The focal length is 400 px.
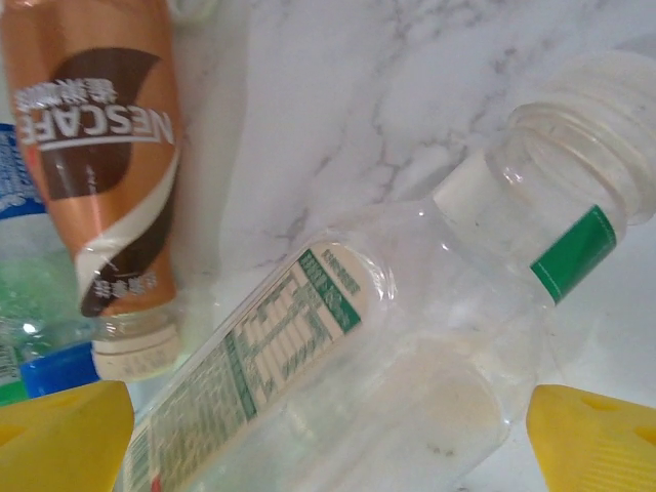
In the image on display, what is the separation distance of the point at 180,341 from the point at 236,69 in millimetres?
120

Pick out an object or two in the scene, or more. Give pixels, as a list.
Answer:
- clear bottle (308, 349)

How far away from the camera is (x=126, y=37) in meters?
0.137

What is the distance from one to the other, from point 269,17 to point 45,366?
6.57 inches

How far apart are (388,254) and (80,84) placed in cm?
11.7

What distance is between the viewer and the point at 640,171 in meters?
0.108

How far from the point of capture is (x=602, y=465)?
0.070 metres

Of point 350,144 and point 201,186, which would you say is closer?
point 350,144

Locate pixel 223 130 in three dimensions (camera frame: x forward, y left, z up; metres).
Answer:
(0.171, 0.044, 0.050)

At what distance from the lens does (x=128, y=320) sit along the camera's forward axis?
0.153 metres

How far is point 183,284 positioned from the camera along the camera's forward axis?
7.08 inches

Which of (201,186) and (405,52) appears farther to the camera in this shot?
(201,186)

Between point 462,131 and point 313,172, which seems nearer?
point 462,131

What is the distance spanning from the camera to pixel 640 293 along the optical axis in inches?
4.44

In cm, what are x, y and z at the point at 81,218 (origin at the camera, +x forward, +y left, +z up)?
(14.2, 8.7, 1.1)

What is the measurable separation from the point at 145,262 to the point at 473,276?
119mm

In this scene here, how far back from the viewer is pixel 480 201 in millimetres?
129

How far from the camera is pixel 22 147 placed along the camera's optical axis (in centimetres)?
13.9
